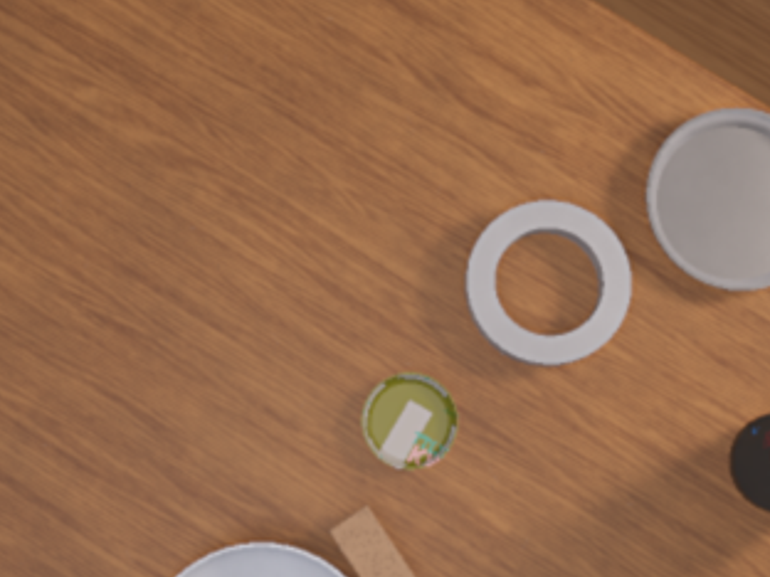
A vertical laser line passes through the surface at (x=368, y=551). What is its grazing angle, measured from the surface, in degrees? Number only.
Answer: 90
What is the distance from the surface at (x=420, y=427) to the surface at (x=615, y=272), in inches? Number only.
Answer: 6.8
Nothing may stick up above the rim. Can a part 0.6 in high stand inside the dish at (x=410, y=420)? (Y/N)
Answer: N
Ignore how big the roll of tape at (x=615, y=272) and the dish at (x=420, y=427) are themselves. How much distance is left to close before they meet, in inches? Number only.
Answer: 1.8
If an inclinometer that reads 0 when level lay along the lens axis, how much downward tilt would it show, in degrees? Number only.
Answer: 82
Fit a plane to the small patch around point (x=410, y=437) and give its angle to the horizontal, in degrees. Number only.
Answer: 0
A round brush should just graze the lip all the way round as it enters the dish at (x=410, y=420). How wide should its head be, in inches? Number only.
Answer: 2.5
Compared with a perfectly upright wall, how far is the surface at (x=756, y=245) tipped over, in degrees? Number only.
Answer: 90
